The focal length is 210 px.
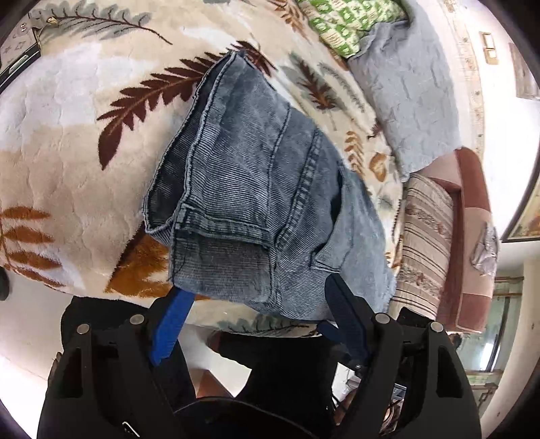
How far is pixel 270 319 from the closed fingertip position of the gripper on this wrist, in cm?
12.6

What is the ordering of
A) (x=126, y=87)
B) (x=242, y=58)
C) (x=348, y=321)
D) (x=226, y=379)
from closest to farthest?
(x=348, y=321) < (x=126, y=87) < (x=242, y=58) < (x=226, y=379)

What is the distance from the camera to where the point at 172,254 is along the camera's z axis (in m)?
0.089

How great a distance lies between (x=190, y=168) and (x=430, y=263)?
0.891 meters

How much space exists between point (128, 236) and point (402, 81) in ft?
2.260

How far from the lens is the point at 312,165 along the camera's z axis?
0.177m

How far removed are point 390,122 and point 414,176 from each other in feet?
1.209

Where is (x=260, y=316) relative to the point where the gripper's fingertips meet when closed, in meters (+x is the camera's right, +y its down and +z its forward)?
(0.000, 0.071, 0.085)

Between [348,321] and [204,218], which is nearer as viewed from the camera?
[348,321]

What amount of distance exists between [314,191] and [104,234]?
169 millimetres

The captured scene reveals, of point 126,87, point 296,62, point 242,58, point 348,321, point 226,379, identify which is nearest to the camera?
point 348,321

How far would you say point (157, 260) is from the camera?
13.3 centimetres

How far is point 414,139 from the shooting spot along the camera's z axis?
543 millimetres

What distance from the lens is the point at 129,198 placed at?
11.4 cm

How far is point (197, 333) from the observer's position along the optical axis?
22.13 inches

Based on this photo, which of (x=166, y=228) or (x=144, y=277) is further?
(x=144, y=277)

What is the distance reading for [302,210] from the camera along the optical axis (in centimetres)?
17.0

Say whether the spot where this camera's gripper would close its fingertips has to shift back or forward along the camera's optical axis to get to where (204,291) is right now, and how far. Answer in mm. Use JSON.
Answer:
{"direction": "back", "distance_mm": 30}

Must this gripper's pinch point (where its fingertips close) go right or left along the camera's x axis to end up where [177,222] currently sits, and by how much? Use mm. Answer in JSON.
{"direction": "left", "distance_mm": 39}

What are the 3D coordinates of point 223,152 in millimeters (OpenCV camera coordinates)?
(-22, -42, 121)

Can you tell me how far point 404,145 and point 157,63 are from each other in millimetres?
766

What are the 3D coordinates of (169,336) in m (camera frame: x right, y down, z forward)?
(-0.039, 0.049, 0.073)

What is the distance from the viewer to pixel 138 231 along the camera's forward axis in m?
0.121

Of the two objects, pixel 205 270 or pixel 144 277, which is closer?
pixel 205 270

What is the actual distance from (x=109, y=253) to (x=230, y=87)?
0.456 ft

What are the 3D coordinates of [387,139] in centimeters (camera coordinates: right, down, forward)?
(44.6, -29.0, 58.9)

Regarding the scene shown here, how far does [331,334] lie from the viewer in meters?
0.236
